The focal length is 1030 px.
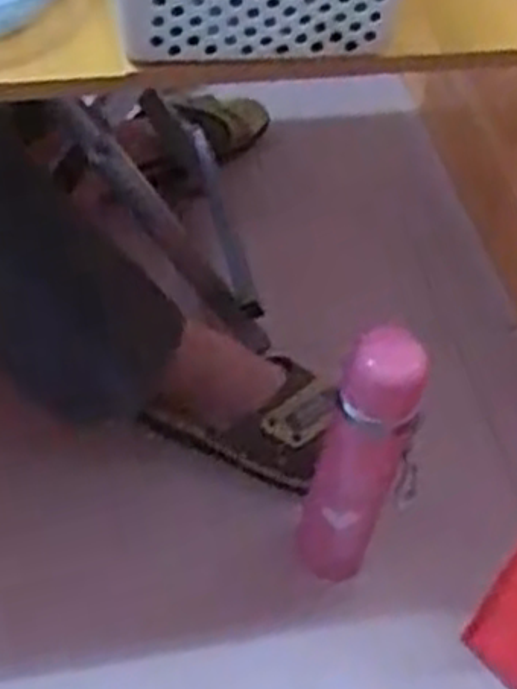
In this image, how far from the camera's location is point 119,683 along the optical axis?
2.952 ft

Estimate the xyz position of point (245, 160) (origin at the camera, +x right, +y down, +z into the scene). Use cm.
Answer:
(-1.7, -23.7, 131.1)

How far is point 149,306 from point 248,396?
130 mm

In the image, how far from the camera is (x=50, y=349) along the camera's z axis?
1024 millimetres

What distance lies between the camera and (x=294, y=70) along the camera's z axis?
0.645 meters

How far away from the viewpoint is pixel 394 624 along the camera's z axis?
36.47 inches

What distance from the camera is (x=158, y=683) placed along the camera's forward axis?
90.3 cm

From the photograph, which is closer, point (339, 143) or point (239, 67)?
point (239, 67)

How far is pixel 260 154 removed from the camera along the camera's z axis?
1309mm

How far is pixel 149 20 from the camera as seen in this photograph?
0.590 m

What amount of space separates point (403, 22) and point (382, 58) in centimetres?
3.5

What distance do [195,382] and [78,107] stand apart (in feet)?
0.971

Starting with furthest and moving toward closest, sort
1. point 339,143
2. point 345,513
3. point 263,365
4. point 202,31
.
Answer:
point 339,143 → point 263,365 → point 345,513 → point 202,31

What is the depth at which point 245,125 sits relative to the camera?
1.283 m

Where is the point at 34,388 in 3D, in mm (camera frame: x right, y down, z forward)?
(-225, 44, 1039)

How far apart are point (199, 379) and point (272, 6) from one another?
1.631 ft

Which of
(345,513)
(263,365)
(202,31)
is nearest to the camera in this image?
(202,31)

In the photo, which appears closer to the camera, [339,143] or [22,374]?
[22,374]

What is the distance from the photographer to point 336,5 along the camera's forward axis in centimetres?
59.1

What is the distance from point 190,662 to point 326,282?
0.639 metres

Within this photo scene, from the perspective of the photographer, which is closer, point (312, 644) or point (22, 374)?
point (312, 644)

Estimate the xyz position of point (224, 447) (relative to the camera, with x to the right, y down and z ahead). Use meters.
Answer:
(-0.034, 0.101, 1.025)

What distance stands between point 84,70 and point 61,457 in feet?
1.657
